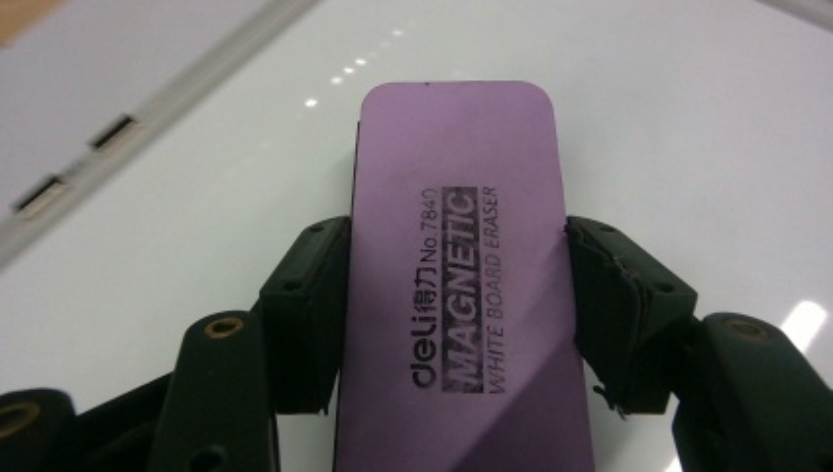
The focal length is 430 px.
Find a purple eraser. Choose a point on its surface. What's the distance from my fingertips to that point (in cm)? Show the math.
Where the fingertips would meet: pixel (452, 264), depth ≈ 11.4 cm
Purple eraser: pixel (464, 400), depth ≈ 7.8 cm
Forward = object depth - fingertip depth = 7.8 - 11.4 = -3.6 cm
Right of the fingertips ≈ -0.1 cm
Down from the fingertips ≈ 2.2 cm
Straight-line distance = √(forward² + right² + down²) = √((-3.6)² + (-0.1)² + 2.2²) = 4.2 cm
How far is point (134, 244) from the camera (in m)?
0.146
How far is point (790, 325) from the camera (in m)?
0.110
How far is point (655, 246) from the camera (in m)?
0.122
